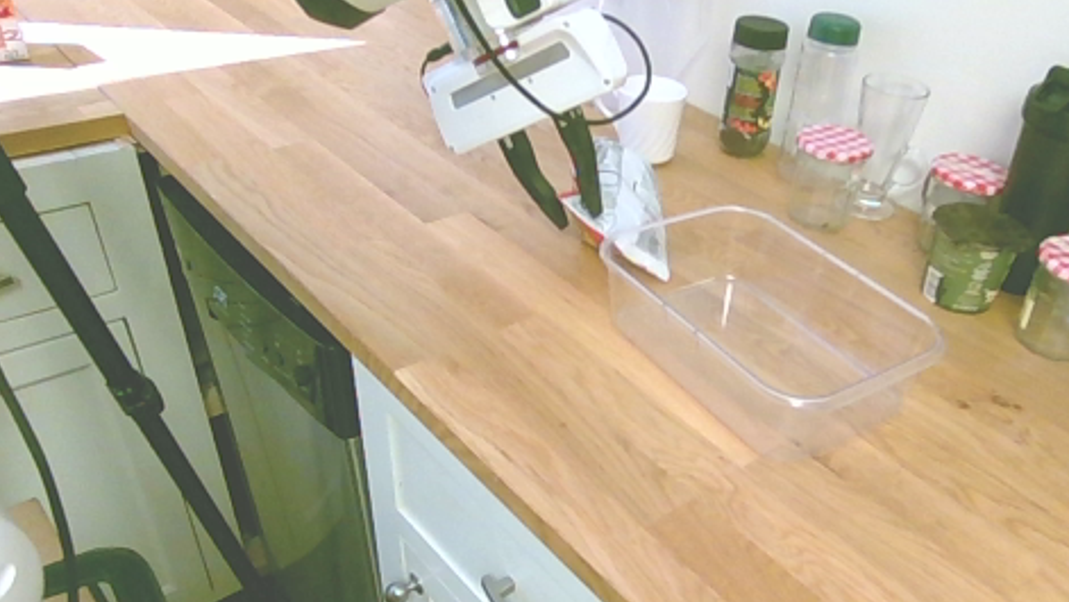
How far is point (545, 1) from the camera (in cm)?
72.3
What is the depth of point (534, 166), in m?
0.842
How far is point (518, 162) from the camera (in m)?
0.836
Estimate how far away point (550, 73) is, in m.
0.769
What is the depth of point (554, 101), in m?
0.779
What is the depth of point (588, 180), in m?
0.812
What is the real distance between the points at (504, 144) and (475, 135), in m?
0.029
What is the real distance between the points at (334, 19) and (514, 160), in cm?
20.5
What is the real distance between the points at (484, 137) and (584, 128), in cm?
10.0
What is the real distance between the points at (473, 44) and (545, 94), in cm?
7.3
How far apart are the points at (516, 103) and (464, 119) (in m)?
0.063
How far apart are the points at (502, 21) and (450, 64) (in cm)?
9.0
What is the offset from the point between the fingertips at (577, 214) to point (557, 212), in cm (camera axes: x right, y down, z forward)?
-2.1, -0.4, 1.2
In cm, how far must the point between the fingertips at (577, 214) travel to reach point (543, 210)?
3.3
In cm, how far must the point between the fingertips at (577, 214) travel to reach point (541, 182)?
4.6
